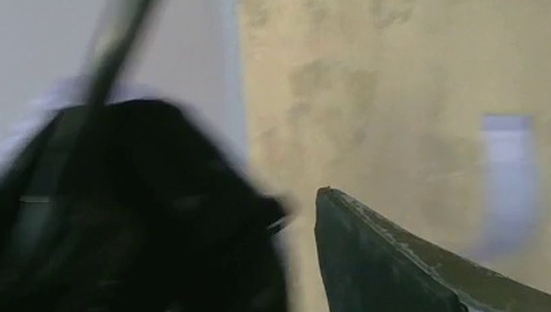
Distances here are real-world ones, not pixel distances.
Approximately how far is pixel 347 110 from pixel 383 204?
0.270 feet

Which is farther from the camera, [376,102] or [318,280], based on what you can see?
[318,280]

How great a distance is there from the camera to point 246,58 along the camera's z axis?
1.960 ft

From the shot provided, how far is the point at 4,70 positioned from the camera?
475mm

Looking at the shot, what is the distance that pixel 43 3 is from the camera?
485 mm

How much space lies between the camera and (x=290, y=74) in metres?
0.549

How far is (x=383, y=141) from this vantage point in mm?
485

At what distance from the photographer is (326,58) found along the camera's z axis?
511mm

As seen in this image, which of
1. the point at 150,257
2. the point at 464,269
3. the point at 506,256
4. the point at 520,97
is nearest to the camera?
the point at 464,269

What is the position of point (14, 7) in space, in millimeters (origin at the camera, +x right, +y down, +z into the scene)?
(-229, -130, 469)

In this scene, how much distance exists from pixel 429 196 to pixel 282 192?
0.564 ft

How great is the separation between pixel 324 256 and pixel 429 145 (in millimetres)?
325

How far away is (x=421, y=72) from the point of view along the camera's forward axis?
1.453 ft

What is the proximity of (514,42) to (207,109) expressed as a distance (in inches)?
12.69

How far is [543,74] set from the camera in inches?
14.89

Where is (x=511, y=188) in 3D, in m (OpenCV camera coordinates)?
(0.151, 0.019, 0.412)

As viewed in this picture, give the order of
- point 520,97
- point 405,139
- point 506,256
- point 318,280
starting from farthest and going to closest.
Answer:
1. point 318,280
2. point 405,139
3. point 506,256
4. point 520,97

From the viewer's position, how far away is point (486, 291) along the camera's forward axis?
90 millimetres

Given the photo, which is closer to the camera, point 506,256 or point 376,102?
point 506,256

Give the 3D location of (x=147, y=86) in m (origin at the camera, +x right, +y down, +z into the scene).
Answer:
(-0.130, -0.071, 0.572)

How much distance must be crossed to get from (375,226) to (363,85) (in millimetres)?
378

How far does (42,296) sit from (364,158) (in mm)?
367

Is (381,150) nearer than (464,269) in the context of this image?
No
